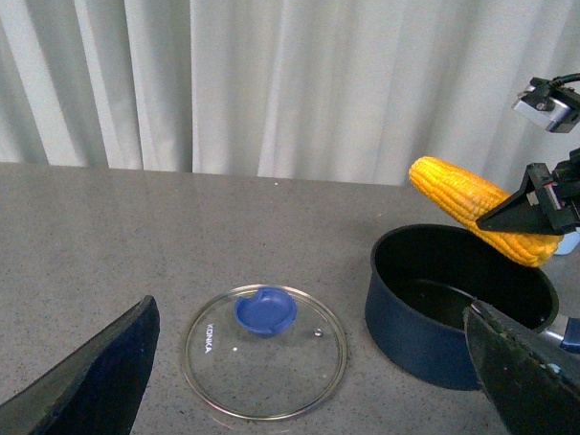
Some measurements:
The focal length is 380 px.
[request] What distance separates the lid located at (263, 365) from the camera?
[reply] ~0.371 m
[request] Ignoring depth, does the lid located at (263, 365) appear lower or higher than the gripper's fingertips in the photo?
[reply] lower
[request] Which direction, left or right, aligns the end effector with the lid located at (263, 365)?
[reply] left
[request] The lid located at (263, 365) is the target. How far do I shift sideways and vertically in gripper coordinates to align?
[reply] left: 0.017 m; down: 0.229 m
